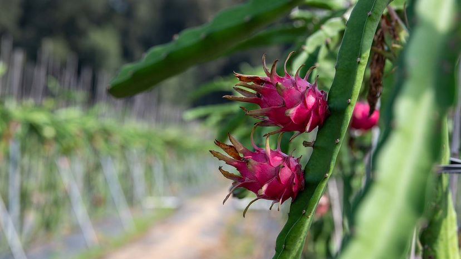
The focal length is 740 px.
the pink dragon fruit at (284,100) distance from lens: 0.997 m.
